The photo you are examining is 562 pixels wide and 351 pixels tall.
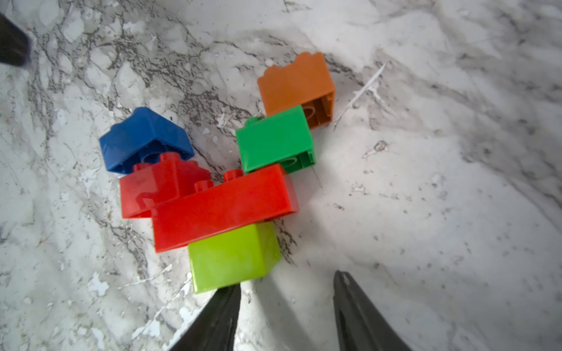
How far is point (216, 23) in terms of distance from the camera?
0.14m

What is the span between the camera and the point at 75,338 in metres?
0.12

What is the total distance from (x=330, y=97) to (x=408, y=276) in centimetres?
8.7

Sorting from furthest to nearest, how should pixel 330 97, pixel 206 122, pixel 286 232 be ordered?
pixel 206 122
pixel 286 232
pixel 330 97

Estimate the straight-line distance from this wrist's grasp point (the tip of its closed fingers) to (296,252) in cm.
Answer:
1.7

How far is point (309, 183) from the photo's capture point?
110 millimetres

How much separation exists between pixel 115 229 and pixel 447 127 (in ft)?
0.68

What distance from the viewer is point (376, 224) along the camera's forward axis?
0.10 meters

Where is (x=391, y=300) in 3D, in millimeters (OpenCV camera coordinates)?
(52, 56, 94)

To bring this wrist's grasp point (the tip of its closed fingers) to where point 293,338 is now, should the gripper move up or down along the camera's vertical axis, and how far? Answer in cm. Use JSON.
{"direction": "down", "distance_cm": 2.6}

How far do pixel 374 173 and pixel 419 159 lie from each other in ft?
0.07

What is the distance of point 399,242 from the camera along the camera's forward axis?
97mm

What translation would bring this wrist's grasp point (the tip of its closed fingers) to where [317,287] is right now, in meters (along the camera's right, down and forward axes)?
(0.017, 0.003, 0.006)

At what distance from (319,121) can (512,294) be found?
0.11 meters

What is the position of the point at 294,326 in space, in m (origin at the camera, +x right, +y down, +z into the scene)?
(0.006, 0.072, 0.100)

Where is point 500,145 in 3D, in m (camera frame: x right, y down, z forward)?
(0.107, -0.013, 0.096)

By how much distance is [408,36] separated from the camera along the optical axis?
0.11 metres

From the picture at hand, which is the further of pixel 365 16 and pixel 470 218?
pixel 365 16

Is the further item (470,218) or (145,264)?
(145,264)

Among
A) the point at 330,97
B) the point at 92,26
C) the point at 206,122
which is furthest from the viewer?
the point at 92,26

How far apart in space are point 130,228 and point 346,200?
0.446 ft

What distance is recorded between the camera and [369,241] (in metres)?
0.10

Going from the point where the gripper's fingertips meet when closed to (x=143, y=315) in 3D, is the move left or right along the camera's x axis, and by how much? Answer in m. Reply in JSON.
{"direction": "left", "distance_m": 0.083}

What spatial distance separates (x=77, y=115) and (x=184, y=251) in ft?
0.45

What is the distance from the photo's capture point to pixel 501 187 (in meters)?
0.09

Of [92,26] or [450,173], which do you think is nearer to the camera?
[450,173]

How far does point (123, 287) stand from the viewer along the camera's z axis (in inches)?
4.78
